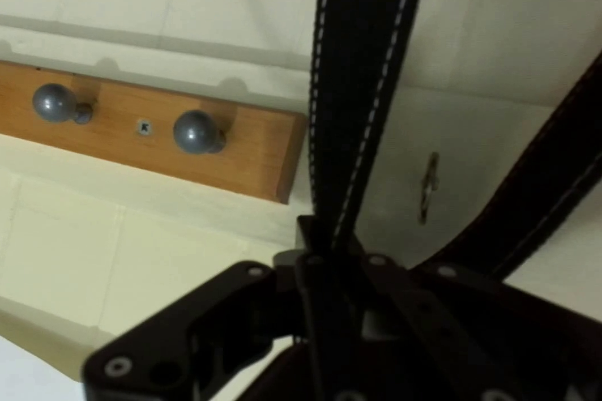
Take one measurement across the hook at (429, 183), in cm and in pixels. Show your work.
Real size ≈ 3.2 cm
Edges: (421, 224), (436, 152)
Size in the image = √((436 − 421)² + (224 − 152)²) = 74 px
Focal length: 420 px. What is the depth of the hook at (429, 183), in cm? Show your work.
Depth = focal length × real size / size in the image = 420 × 3.2 / 74 = 18.2 cm
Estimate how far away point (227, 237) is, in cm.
22.7
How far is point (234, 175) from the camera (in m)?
0.203
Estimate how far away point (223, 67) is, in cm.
22.4
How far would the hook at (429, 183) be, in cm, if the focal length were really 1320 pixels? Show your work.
Depth = focal length × real size / size in the image = 1320 × 3.2 / 74 = 57.1 cm
